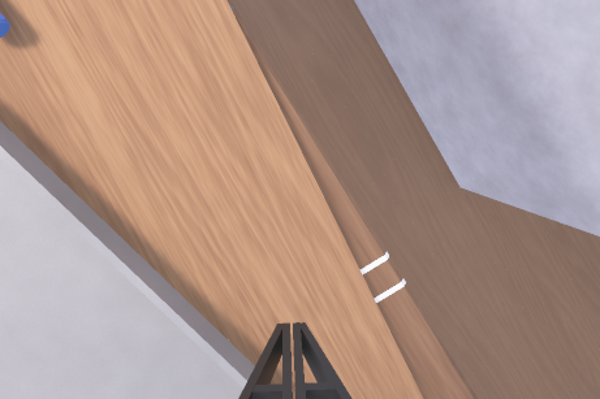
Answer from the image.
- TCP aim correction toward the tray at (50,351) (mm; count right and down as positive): [-111, +42]
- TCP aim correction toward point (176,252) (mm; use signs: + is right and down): [-52, -5]
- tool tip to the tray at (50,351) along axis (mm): 51
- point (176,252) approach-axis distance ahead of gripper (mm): 57
